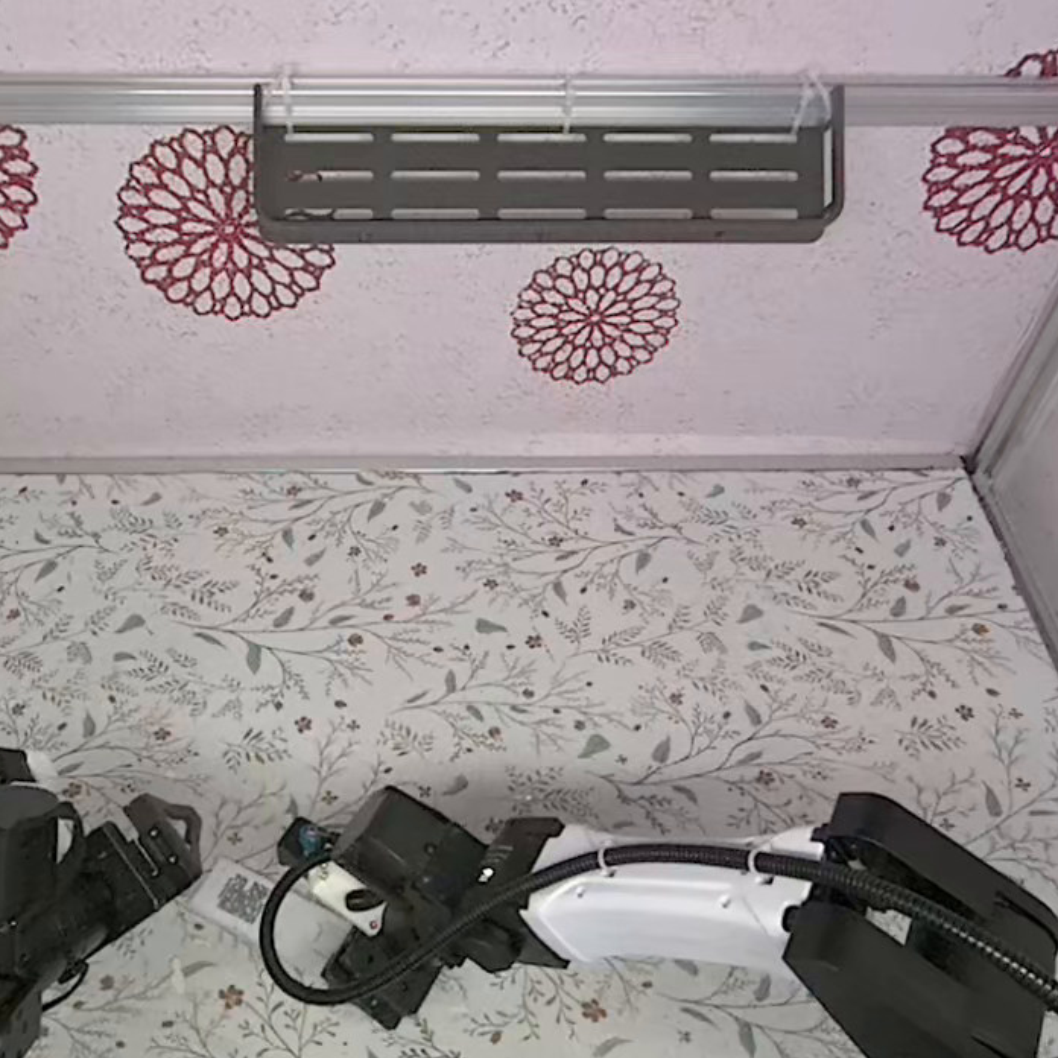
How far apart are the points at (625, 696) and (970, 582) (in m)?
0.388
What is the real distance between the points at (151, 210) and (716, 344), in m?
0.578
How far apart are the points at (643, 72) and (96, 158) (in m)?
0.480
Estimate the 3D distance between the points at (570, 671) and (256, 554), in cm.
34.1
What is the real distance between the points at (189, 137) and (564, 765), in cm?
64.5
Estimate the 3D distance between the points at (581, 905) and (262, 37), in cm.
72.4
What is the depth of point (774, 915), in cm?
51.0
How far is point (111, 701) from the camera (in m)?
1.048
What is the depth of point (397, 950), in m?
0.782
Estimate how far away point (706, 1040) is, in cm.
85.4
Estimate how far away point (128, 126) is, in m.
0.980
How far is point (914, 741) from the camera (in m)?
1.015
